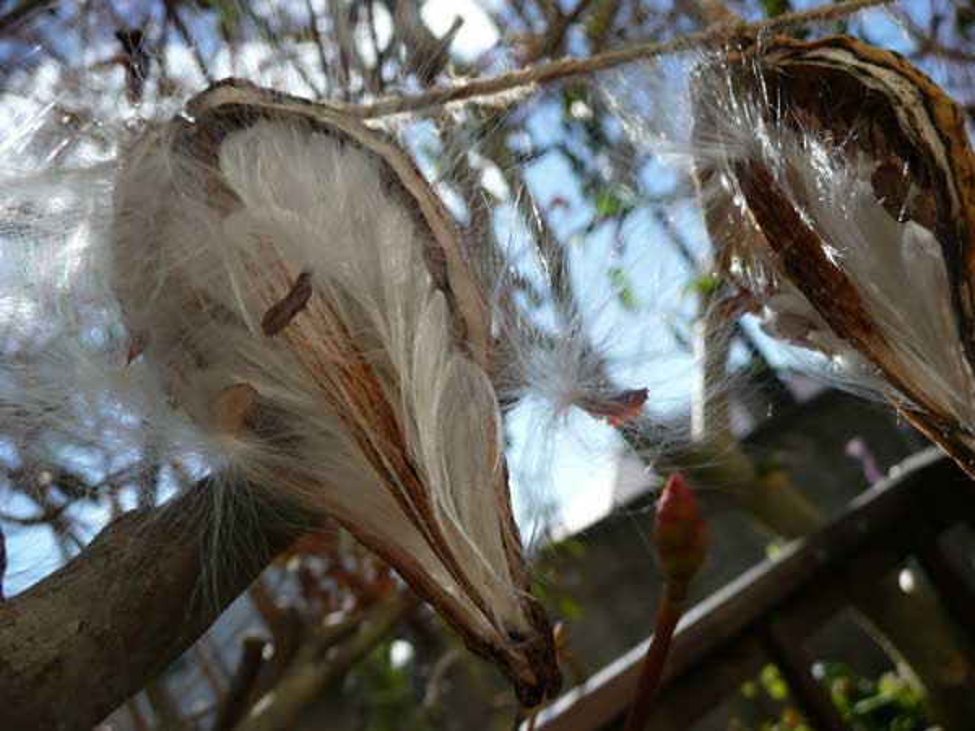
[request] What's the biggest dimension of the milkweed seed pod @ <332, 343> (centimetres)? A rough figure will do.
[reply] 9
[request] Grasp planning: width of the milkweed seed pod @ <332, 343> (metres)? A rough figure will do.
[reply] 0.04
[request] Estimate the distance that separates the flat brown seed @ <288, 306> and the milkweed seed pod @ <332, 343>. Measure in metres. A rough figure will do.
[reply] 0.01
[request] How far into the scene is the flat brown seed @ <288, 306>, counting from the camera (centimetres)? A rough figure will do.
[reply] 19
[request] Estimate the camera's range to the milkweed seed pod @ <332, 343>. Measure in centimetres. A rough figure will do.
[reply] 20
